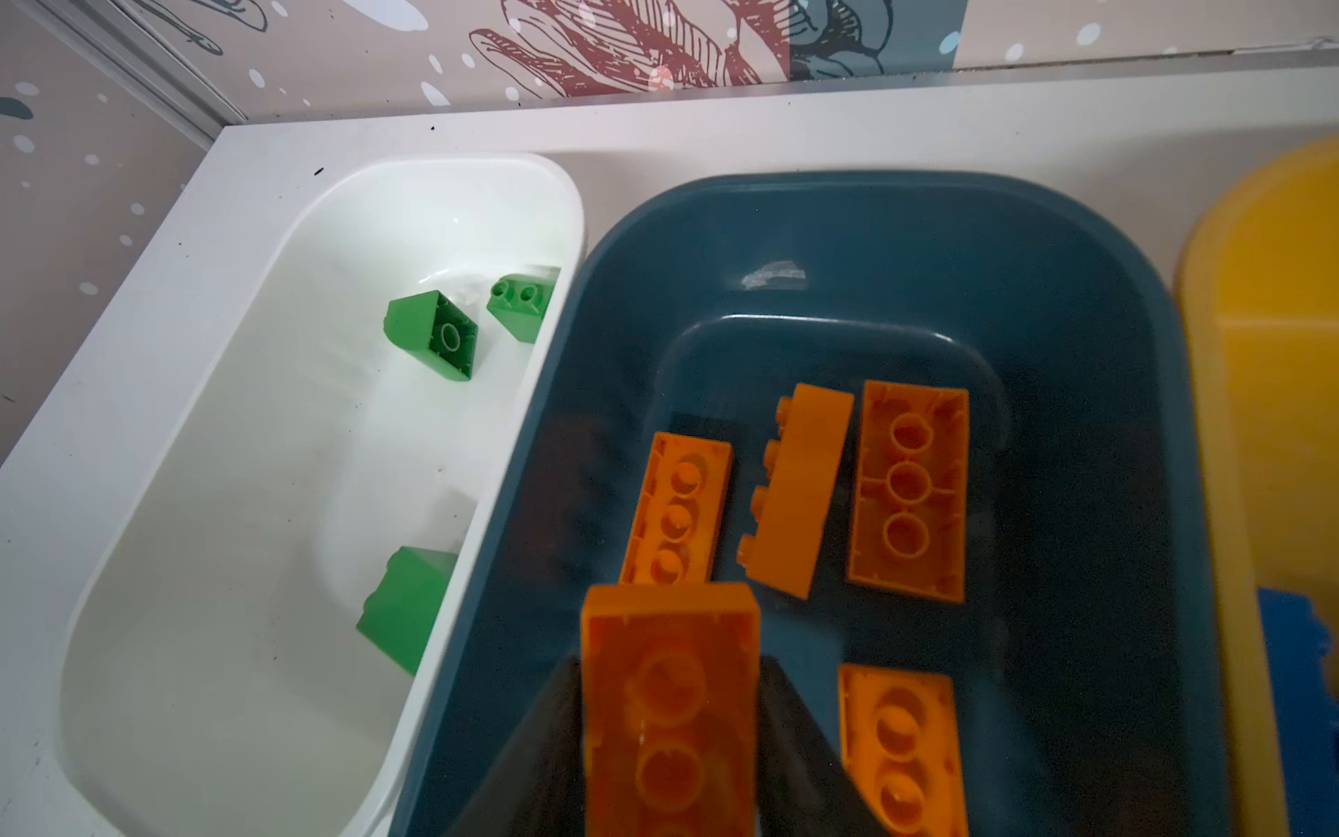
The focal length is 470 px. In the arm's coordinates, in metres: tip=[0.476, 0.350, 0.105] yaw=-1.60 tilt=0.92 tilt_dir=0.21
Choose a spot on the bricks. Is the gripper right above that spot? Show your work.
Bricks: at (910, 485)
Where the gripper would land: (662, 678)
Error right in the image ≈ 0.066 m
Error up in the image ≈ 0.049 m
Image right, in the arm's axes = (cos(yaw), sin(yaw)) = (cos(-1.60), sin(-1.60)) = (-0.029, -1.000)
Image up, in the arm's axes = (-sin(yaw), cos(yaw)) = (1.000, -0.029)
Move = error right × image right + error up × image up = 0.066 × (-0.029, -1.000) + 0.049 × (1.000, -0.029) = (0.047, -0.067) m
Target = tip + move = (0.476, 0.350) + (0.047, -0.067) = (0.523, 0.283) m
Distance to move = √(0.047² + (-0.067)²) = 0.082 m
Lined up (within 0.02 m)? 0.082 ≥ 0.02, so no
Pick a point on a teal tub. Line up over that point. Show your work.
Teal tub: at (869, 240)
Where the gripper would land: (662, 678)
Error right in the image ≈ 0.063 m
Error up in the image ≈ 0.123 m
Image right, in the arm's axes = (cos(yaw), sin(yaw)) = (cos(-1.60), sin(-1.60)) = (-0.029, -1.000)
Image up, in the arm's axes = (-sin(yaw), cos(yaw)) = (1.000, -0.029)
Move = error right × image right + error up × image up = 0.063 × (-0.029, -1.000) + 0.123 × (1.000, -0.029) = (0.121, -0.067) m
Target = tip + move = (0.476, 0.350) + (0.121, -0.067) = (0.597, 0.283) m
Distance to move = √(0.121² + (-0.067)²) = 0.138 m
Lined up already (within 0.02 m)? 0.138 ≥ 0.02, so no
